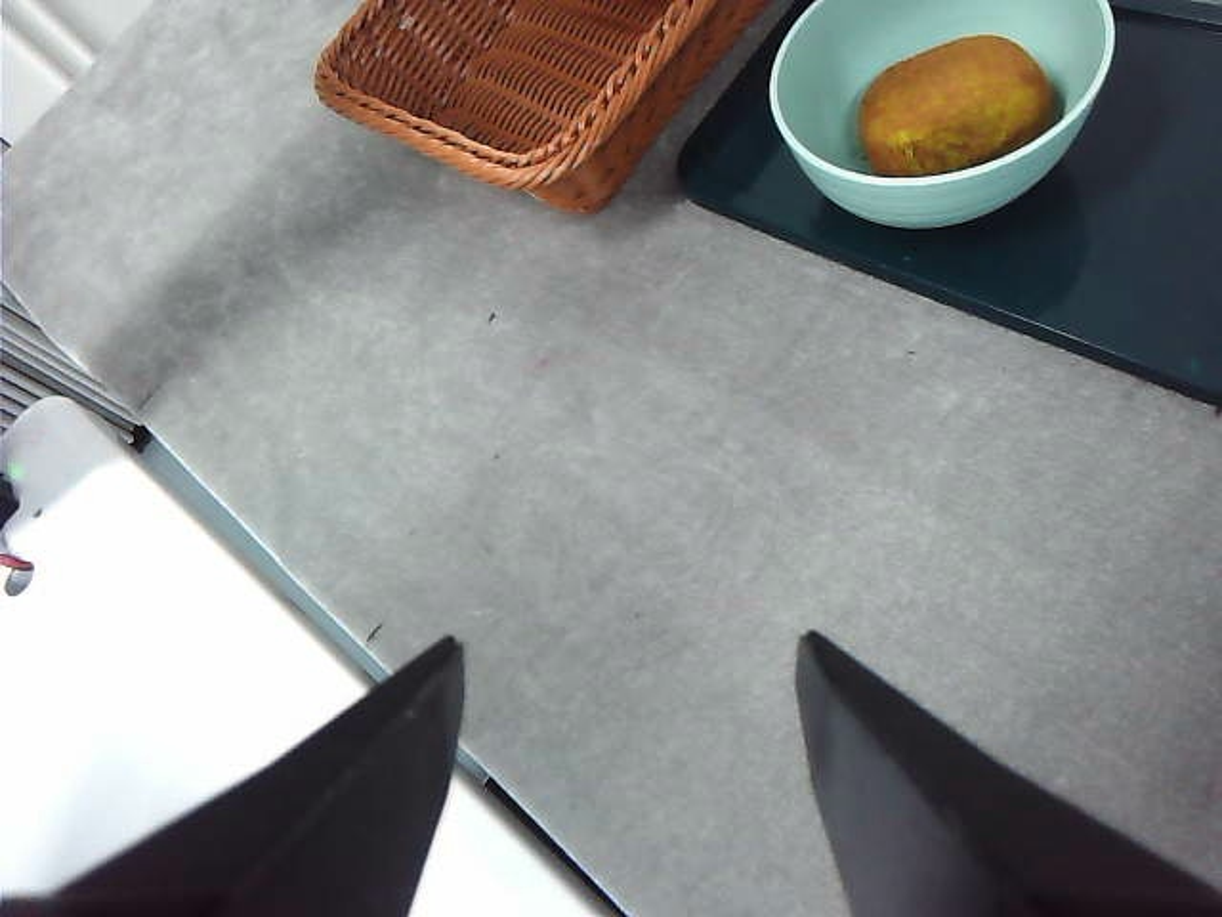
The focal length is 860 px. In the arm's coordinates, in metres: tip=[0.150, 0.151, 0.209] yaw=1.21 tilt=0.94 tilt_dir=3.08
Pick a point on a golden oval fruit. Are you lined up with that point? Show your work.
Golden oval fruit: pixel (955, 106)
Going straight down, the gripper lands at: (846, 818)
Gap right in the image ≈ 0.075 m
Gap up in the image ≈ 0.234 m
Image right, in the arm's axes = (cos(yaw), sin(yaw)) = (cos(1.21), sin(1.21)) = (0.353, 0.936)
Image up, in the arm's axes = (-sin(yaw), cos(yaw)) = (-0.936, 0.353)
Move = gap right × image right + gap up × image up = 0.075 × (0.353, 0.936) + 0.234 × (-0.936, 0.353) = (-0.193, 0.153) m
Target = tip + move = (0.150, 0.151) + (-0.193, 0.153) = (-0.043, 0.304) m
Length of the move = √((-0.193)² + 0.153²) = 0.246 m
Lined up (within 0.02 m)? 0.246 ≥ 0.02, so no
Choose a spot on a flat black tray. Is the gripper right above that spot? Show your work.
Flat black tray: pixel (1127, 251)
Going straight down, the gripper lands at: (846, 818)
Gap right in the image ≈ 0.126 m
Gap up in the image ≈ 0.190 m
Image right, in the arm's axes = (cos(yaw), sin(yaw)) = (cos(1.21), sin(1.21)) = (0.353, 0.936)
Image up, in the arm's axes = (-sin(yaw), cos(yaw)) = (-0.936, 0.353)
Move = gap right × image right + gap up × image up = 0.126 × (0.353, 0.936) + 0.190 × (-0.936, 0.353) = (-0.133, 0.185) m
Target = tip + move = (0.150, 0.151) + (-0.133, 0.185) = (0.017, 0.336) m
Length of the move = √((-0.133)² + 0.185²) = 0.228 m
Lined up (within 0.02 m)? 0.228 ≥ 0.02, so no
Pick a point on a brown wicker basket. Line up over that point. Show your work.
Brown wicker basket: pixel (518, 79)
Going straight down, the gripper lands at: (846, 818)
Gap right in the image ≈ -0.130 m
Gap up in the image ≈ 0.379 m
Image right, in the arm's axes = (cos(yaw), sin(yaw)) = (cos(1.21), sin(1.21)) = (0.353, 0.936)
Image up, in the arm's axes = (-sin(yaw), cos(yaw)) = (-0.936, 0.353)
Move = gap right × image right + gap up × image up = -0.130 × (0.353, 0.936) + 0.379 × (-0.936, 0.353) = (-0.401, 0.012) m
Target = tip + move = (0.150, 0.151) + (-0.401, 0.012) = (-0.251, 0.163) m
Length of the move = √((-0.401)² + 0.012²) = 0.401 m
Lined up to begin with (within 0.02 m)? 0.401 ≥ 0.02, so no
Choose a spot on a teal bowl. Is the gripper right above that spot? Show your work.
Teal bowl: pixel (917, 197)
Going straight down, the gripper lands at: (846, 818)
Gap right in the image ≈ 0.057 m
Gap up in the image ≈ 0.195 m
Image right, in the arm's axes = (cos(yaw), sin(yaw)) = (cos(1.21), sin(1.21)) = (0.353, 0.936)
Image up, in the arm's axes = (-sin(yaw), cos(yaw)) = (-0.936, 0.353)
Move = gap right × image right + gap up × image up = 0.057 × (0.353, 0.936) + 0.195 × (-0.936, 0.353) = (-0.162, 0.122) m
Target = tip + move = (0.150, 0.151) + (-0.162, 0.122) = (-0.012, 0.273) m
Length of the move = √((-0.162)² + 0.122²) = 0.203 m
Lined up (within 0.02 m)? 0.203 ≥ 0.02, so no
